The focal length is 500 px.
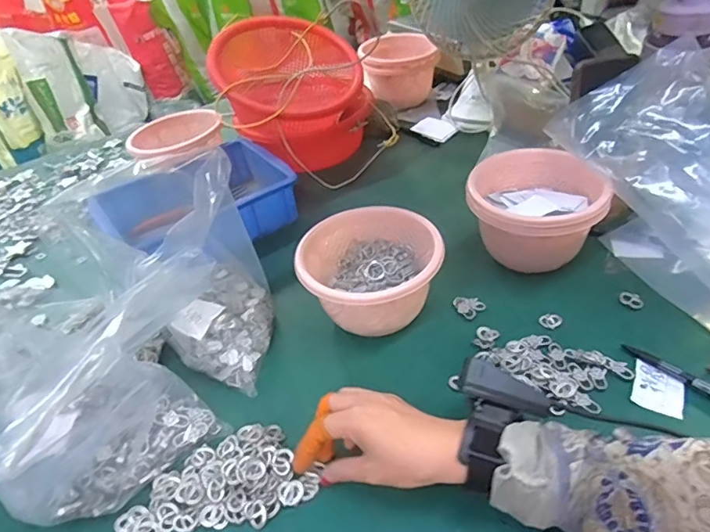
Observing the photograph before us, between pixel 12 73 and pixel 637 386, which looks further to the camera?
pixel 12 73

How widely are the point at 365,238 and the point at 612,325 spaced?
0.923ft

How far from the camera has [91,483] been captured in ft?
1.38

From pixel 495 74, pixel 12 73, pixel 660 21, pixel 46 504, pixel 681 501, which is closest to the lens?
pixel 681 501

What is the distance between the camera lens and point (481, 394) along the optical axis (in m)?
0.39

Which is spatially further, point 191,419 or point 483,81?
point 483,81

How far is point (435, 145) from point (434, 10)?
20.5 centimetres

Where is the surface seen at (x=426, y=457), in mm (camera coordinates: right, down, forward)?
(53, 141, 369)

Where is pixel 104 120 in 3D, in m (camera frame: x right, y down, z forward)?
(-1.257, -0.735, 2.578)

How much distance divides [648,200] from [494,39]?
403 mm

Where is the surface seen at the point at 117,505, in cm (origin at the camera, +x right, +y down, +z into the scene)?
(-19.5, 19.6, 42.0)

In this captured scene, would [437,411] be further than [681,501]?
Yes

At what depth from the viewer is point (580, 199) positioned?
0.58 m

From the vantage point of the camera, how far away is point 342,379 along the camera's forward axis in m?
0.51

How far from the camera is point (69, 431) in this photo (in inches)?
17.14

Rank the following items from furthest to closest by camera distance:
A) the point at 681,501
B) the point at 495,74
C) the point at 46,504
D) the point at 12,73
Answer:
1. the point at 12,73
2. the point at 495,74
3. the point at 46,504
4. the point at 681,501

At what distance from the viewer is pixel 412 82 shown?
3.051 ft

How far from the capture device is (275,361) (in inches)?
20.98

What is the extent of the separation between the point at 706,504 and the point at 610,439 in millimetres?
64

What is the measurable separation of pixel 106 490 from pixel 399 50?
0.89 m

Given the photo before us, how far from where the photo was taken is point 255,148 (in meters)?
0.76

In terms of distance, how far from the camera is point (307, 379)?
20.22 inches

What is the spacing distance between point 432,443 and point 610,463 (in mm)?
120
